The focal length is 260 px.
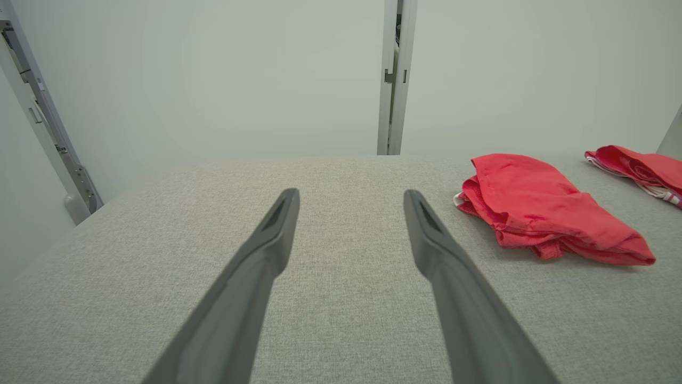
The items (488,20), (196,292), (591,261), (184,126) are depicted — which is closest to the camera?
(196,292)

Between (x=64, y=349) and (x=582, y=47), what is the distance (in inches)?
45.98

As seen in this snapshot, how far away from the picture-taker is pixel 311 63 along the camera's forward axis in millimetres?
712

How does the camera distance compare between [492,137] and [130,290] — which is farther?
[492,137]

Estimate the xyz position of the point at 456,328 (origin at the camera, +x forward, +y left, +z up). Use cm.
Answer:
(6.4, -2.9, -3.7)

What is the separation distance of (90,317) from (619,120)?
1327 millimetres

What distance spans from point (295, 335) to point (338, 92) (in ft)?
2.189

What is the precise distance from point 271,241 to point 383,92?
74.8 centimetres

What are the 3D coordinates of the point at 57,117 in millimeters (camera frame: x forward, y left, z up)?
(752, 873, 201)

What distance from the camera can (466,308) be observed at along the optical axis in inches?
2.51

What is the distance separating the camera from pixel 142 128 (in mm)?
782

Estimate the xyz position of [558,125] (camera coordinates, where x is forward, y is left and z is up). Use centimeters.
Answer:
(81.4, -69.9, 18.6)

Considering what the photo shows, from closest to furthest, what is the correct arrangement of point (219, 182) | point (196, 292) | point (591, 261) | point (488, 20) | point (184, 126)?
1. point (196, 292)
2. point (591, 261)
3. point (219, 182)
4. point (488, 20)
5. point (184, 126)

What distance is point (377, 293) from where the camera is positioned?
9.33 inches

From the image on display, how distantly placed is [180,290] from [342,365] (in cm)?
16.5

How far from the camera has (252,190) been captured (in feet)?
1.296

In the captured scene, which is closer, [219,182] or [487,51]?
[219,182]

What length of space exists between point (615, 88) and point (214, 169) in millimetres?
1153

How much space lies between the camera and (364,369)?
0.618 feet

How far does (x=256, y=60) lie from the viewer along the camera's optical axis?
70.2cm

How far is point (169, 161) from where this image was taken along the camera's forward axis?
83.4 cm

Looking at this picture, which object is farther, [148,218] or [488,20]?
[488,20]

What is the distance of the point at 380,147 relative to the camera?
2.747 ft
